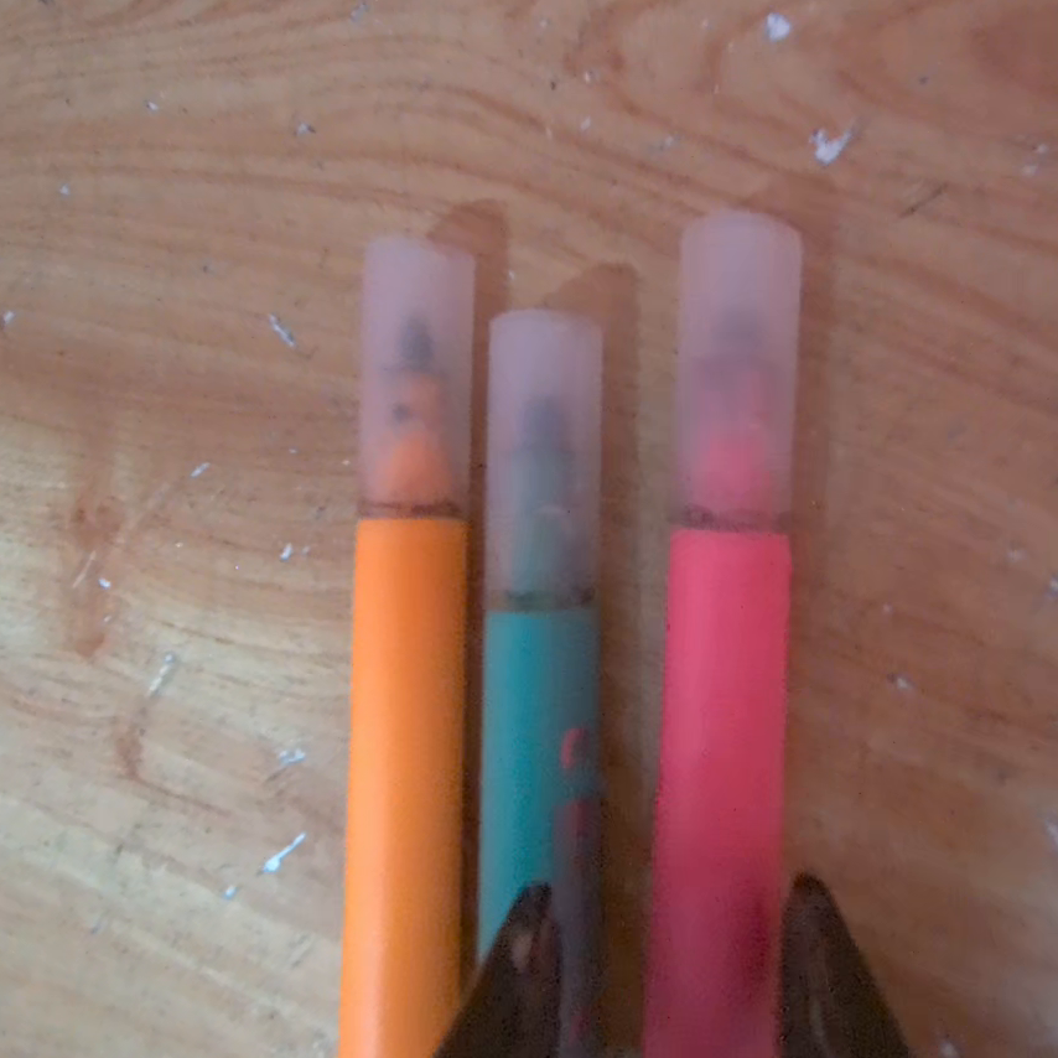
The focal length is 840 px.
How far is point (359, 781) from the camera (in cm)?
10.8
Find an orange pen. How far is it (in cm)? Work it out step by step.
Pixel: (403, 860)
Edge pixels: (350, 724), (463, 728)
Apparent size = √((463 - 350)² + (728 - 724)²) = 113 px
Physical size ≈ 1.5 cm
Depth = focal length · physical size / apparent size = 840 · 1.5 / 113 = 11.2 cm
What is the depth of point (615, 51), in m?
0.122
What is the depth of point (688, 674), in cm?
9.8
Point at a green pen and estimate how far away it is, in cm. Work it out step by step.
Pixel: (544, 343)
Edge pixels: (483, 766), (598, 767)
Apparent size = √((598 - 483)² + (767 - 766)²) = 115 px
Physical size ≈ 1.5 cm
Depth = focal length · physical size / apparent size = 840 · 1.5 / 115 = 11.0 cm
